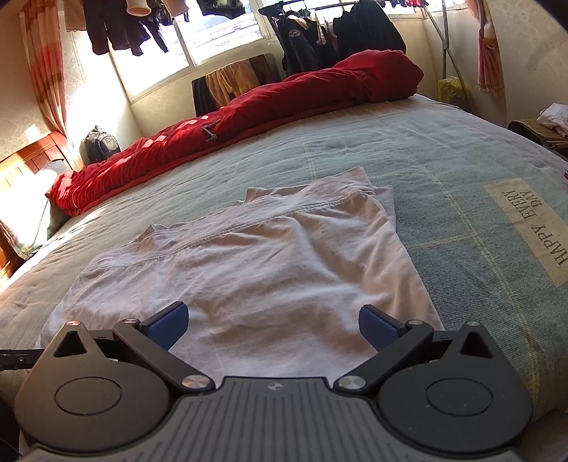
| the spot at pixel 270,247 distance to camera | 0.251 m |
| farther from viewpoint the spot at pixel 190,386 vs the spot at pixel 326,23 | the spot at pixel 326,23 |
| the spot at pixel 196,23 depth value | 1.786 m |
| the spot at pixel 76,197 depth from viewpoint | 1.002 m |
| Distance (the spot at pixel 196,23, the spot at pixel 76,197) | 2.057 m |
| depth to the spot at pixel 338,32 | 1.601 m |
